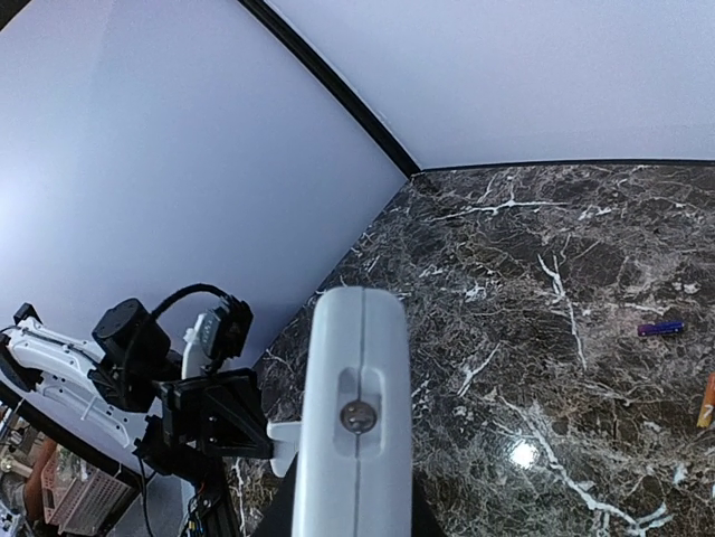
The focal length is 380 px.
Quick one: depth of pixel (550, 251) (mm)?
412 millimetres
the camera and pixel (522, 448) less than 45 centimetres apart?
yes
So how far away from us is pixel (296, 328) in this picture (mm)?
754 millimetres
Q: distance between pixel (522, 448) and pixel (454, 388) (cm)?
11.2 centimetres
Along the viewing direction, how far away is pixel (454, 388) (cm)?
38.7 centimetres
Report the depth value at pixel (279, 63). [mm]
750 millimetres
